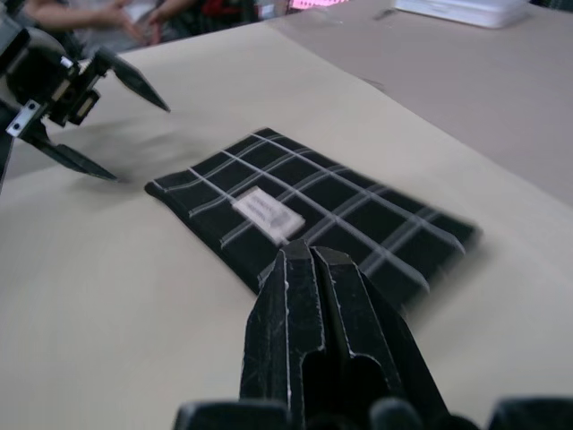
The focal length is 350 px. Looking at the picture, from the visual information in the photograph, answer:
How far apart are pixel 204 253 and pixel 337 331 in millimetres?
192

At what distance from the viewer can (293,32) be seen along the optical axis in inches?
23.52

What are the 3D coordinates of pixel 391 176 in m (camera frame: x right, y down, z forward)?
(0.086, -0.030, 0.277)

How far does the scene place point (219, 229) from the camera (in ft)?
0.789

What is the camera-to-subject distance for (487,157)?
29.1 cm

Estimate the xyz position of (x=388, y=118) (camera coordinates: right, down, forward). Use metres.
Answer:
(0.105, -0.094, 0.347)

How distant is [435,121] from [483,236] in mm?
154

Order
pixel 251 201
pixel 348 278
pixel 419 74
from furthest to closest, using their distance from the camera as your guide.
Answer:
pixel 419 74
pixel 251 201
pixel 348 278

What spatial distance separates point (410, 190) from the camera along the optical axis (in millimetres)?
263

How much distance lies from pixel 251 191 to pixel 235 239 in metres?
0.051

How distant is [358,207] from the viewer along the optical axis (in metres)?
0.240

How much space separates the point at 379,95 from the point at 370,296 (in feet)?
1.186

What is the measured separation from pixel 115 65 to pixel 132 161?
8.5 centimetres

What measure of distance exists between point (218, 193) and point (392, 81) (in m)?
0.268

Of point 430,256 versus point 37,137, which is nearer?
point 430,256

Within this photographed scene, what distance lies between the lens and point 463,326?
18.5 cm

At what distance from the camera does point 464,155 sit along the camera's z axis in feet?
0.962

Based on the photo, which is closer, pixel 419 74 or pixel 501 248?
pixel 501 248

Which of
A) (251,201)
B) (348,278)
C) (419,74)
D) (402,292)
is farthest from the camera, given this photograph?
(419,74)

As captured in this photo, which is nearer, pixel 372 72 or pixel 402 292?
pixel 402 292

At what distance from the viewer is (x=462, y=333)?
0.600 feet

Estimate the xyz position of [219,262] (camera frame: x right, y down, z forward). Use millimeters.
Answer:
(-42, 32, 237)

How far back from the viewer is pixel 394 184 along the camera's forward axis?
26.9 cm
